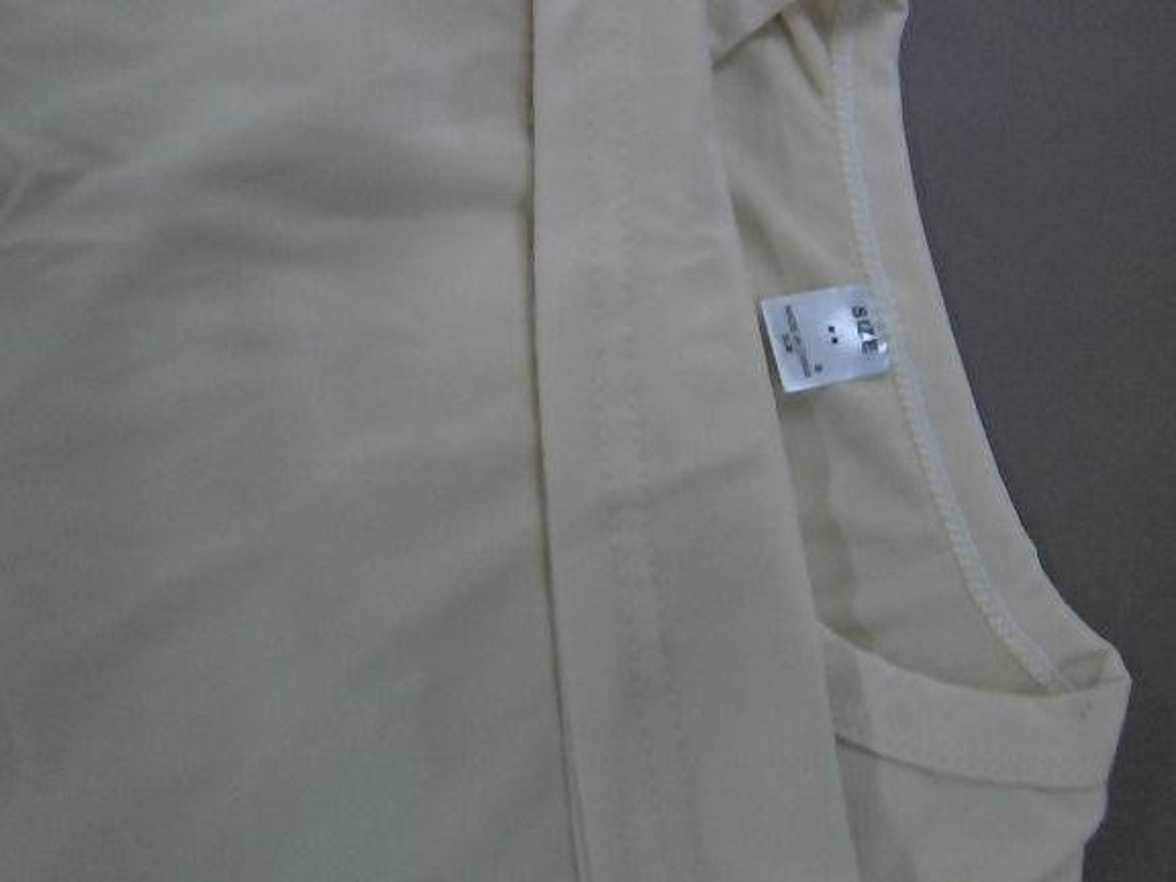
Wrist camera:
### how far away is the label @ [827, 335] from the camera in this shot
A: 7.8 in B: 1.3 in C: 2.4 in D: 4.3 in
A

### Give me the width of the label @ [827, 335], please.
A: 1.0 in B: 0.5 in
A

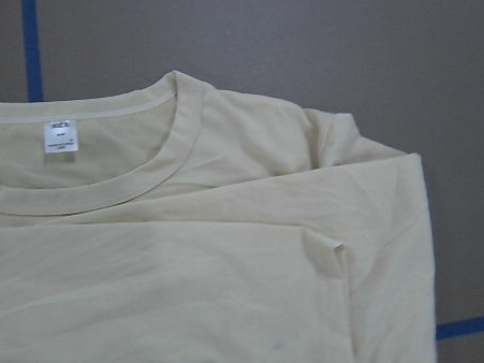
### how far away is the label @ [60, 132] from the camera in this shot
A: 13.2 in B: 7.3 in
A

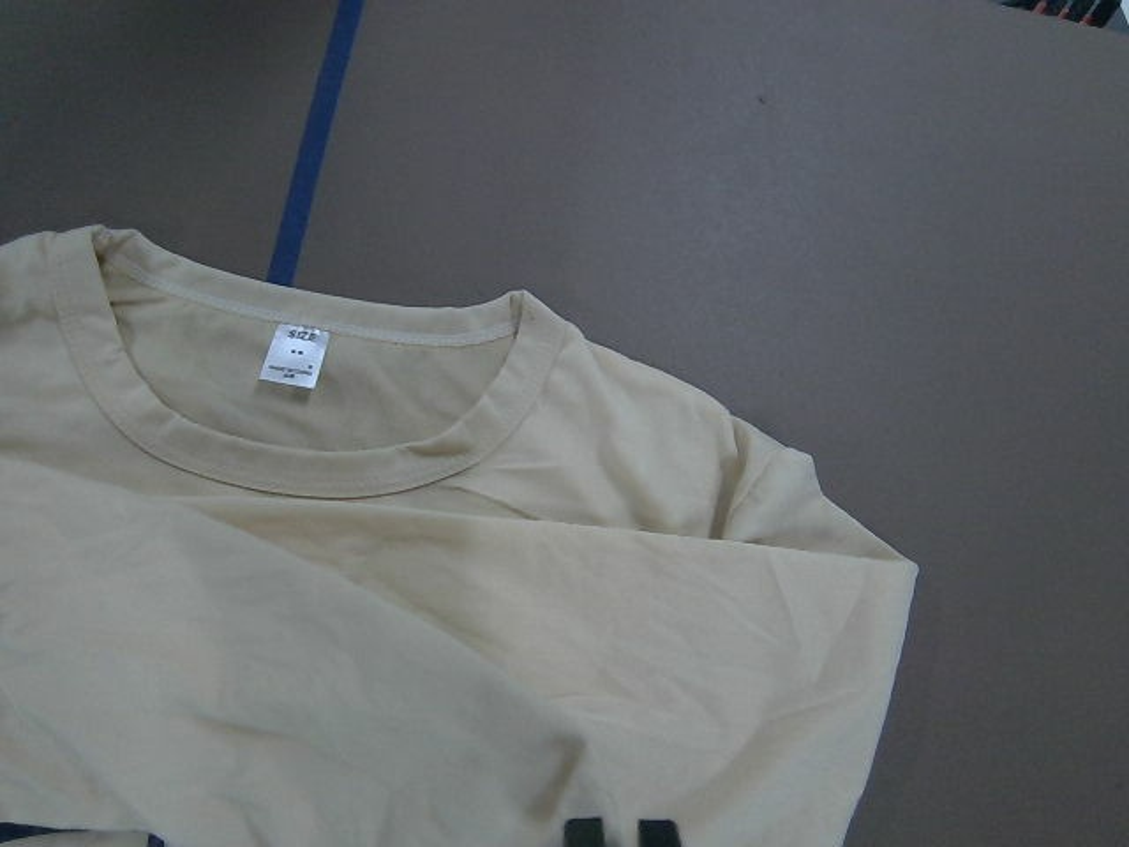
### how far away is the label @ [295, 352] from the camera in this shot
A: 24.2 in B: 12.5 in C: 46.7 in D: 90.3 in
B

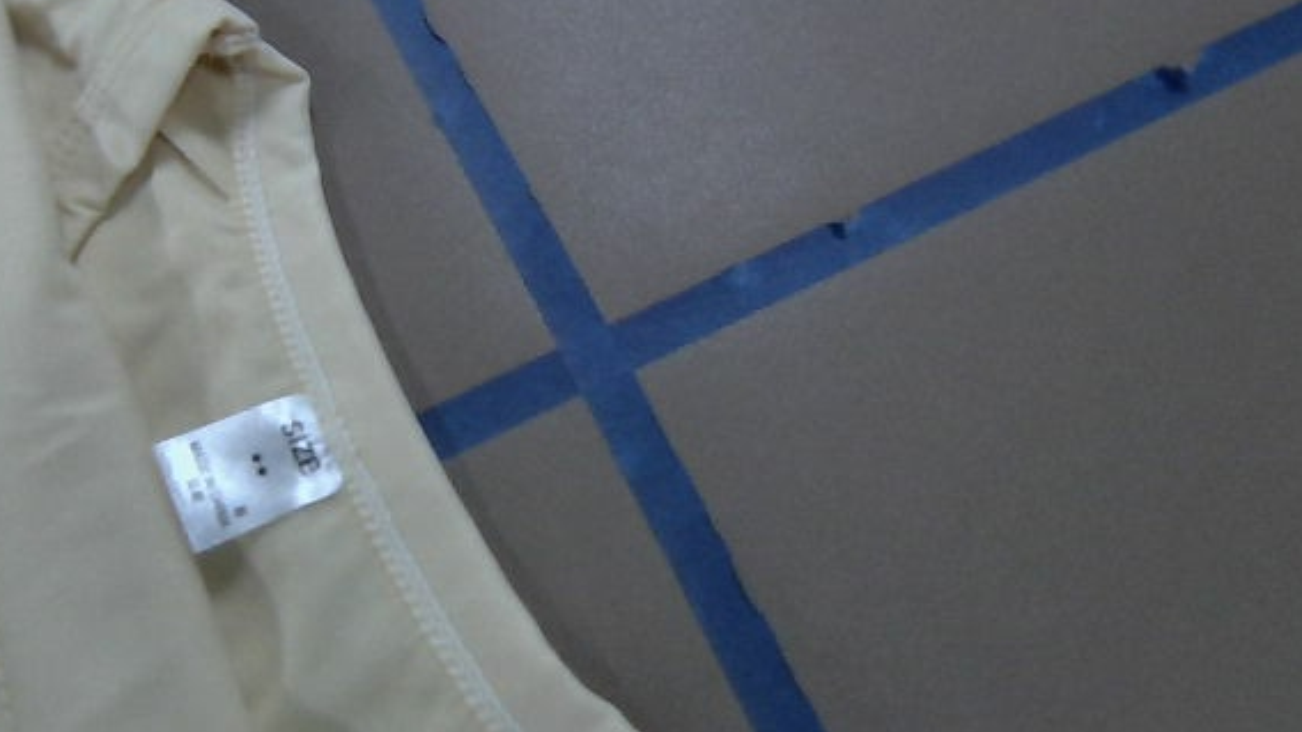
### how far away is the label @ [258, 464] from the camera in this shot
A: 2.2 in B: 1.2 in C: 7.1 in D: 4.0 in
C

